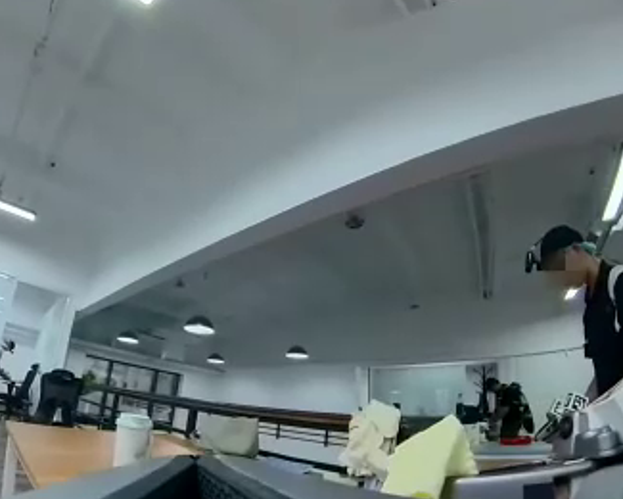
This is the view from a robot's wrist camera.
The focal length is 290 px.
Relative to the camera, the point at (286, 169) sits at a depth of 2.02m.
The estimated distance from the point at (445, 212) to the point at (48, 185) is 5.31m.
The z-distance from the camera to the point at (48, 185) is 3.04m.
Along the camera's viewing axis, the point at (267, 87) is 2.62m out.
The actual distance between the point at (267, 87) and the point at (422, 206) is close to 2.22m.
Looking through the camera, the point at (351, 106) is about 1.96m away.
